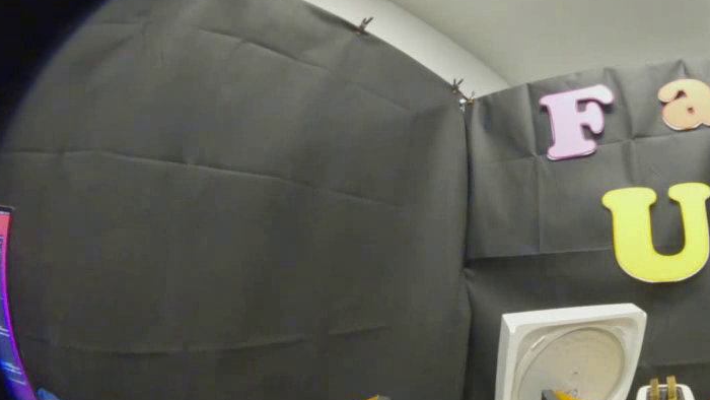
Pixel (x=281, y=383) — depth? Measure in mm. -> About 640 mm
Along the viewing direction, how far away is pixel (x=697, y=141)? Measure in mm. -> About 575 mm
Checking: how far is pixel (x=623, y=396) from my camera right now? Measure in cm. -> About 30.4 cm
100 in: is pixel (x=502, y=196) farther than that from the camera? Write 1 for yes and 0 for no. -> 0
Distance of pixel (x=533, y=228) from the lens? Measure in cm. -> About 97.6 cm
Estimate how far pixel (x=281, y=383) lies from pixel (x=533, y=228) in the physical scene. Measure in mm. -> About 946 mm
